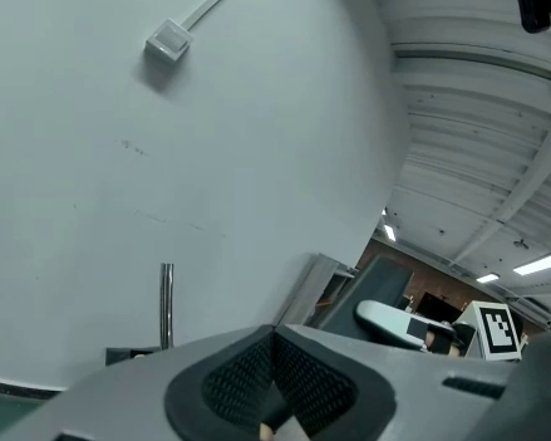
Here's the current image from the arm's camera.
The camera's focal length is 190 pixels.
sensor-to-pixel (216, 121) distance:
51.4 centimetres
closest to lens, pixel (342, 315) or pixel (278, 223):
pixel (342, 315)
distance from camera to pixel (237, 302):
82.6 centimetres
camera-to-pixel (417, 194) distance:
267.7 centimetres
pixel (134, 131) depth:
38.3 centimetres
